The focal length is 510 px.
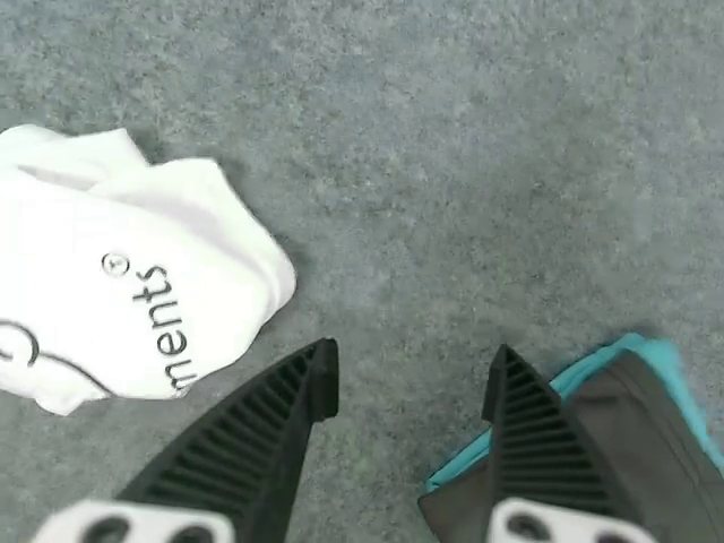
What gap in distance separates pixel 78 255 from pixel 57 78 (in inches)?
4.01

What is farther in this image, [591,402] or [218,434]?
[591,402]

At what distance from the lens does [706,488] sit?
0.303 meters

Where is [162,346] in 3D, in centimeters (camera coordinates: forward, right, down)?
(24.2, -10.0, 3.5)

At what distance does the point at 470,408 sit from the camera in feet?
1.033

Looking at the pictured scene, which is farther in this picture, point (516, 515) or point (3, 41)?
point (3, 41)

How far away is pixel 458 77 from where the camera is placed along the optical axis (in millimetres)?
308

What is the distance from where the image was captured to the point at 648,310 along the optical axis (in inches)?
13.33

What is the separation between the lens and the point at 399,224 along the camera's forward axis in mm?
302

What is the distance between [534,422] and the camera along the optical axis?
98 millimetres

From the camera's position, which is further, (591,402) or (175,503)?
(591,402)

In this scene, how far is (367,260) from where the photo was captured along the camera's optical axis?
29.8 cm

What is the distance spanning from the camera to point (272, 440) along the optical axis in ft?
0.316

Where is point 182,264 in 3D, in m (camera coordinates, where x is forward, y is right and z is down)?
(0.241, -0.090, -0.004)

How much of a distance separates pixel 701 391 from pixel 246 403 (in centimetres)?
35.6

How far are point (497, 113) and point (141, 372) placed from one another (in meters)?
0.246

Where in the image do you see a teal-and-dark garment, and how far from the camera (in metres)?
(611,429), 0.294 metres

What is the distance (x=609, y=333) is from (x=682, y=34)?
20.6 cm
